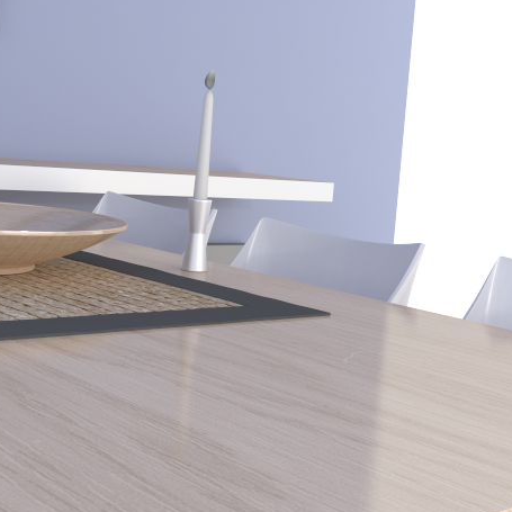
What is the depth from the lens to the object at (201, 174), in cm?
171.6
